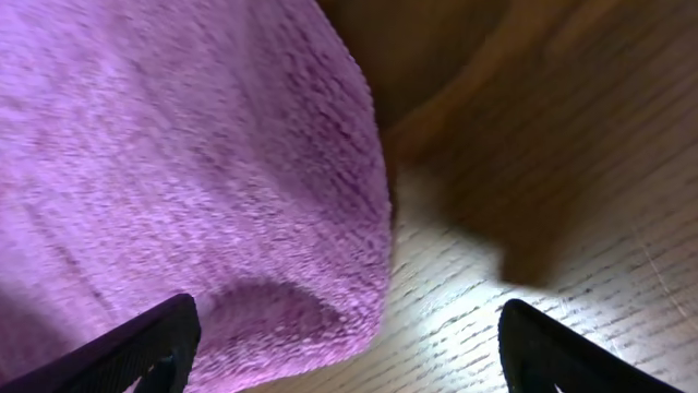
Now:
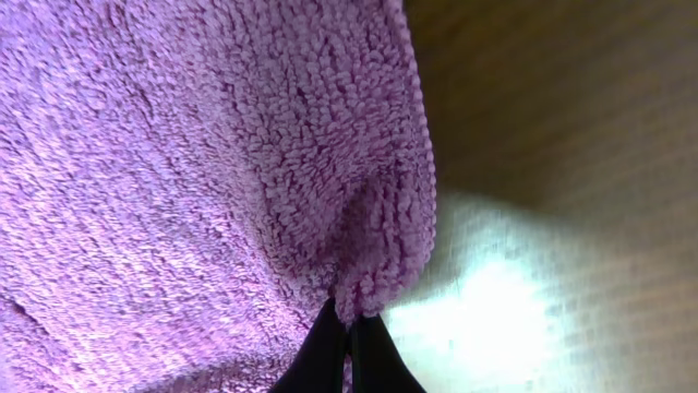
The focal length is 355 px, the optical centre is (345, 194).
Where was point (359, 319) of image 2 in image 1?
on the gripper
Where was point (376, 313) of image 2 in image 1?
on the gripper
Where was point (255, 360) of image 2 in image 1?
out of view
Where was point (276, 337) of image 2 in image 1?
out of view
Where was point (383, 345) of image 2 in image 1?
on the gripper
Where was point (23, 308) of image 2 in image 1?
out of view
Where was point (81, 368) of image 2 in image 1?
out of view
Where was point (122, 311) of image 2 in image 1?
out of view
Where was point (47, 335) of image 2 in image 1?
out of view
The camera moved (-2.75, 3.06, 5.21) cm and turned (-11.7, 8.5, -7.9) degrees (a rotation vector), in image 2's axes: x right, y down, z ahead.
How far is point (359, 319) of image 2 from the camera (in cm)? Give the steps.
Match in image 1: it moves with the camera, so can't triangulate
Depth by eye ~ 7.8 cm
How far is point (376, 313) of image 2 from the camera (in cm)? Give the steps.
Match in image 1: it moves with the camera, so can't triangulate
Depth by eye ~ 8.3 cm
